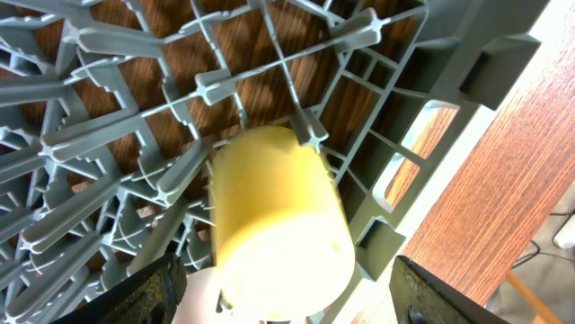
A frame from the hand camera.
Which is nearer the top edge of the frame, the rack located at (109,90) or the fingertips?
The rack located at (109,90).
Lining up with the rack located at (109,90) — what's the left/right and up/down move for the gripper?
Left: 11.7 centimetres, then up: 3.4 centimetres.
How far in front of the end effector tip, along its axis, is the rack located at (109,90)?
12.0 centimetres.
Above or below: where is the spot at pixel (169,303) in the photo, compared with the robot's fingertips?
Below.
